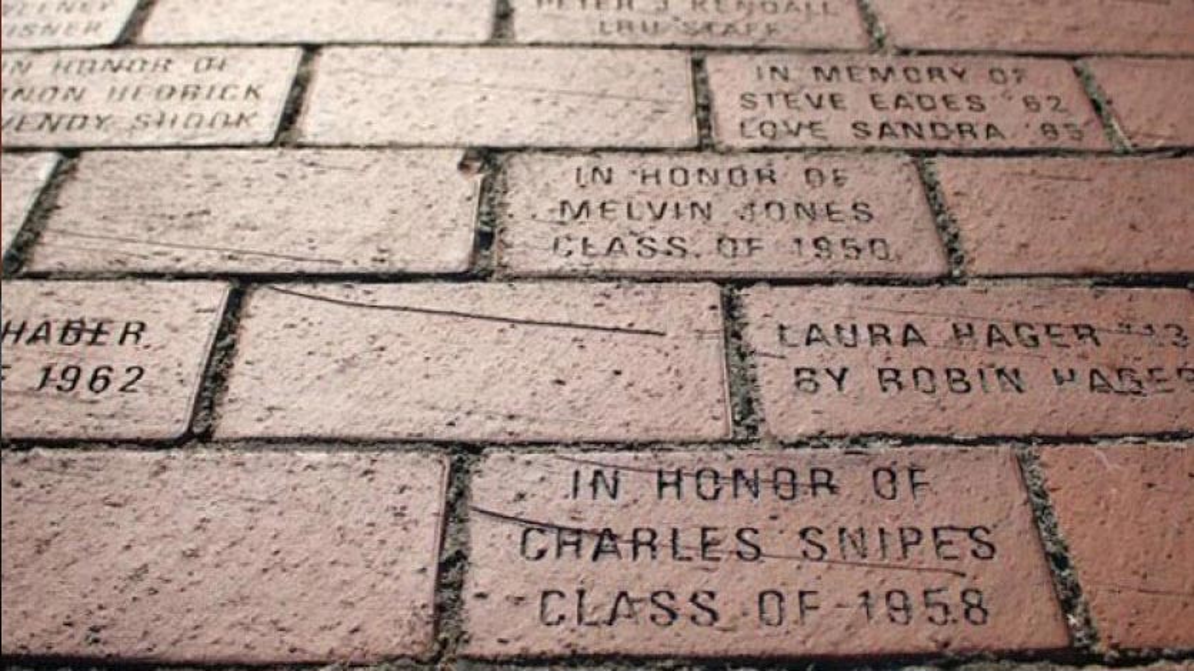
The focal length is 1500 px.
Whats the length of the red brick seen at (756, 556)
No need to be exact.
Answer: Based on the photo, the length of the red brick seen at (756, 556) is estimated at 204 millimeters.
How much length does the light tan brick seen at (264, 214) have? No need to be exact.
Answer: Lengthwise, the light tan brick seen at (264, 214) comes in at around 185 millimeters.
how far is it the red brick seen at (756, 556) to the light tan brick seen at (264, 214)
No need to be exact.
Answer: The direct distance between the red brick seen at (756, 556) and the light tan brick seen at (264, 214) works out to 266 millimeters.
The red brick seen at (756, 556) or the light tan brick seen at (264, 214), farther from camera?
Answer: Measured from the camera, the farther of the red brick seen at (756, 556) and the light tan brick seen at (264, 214) is the light tan brick.
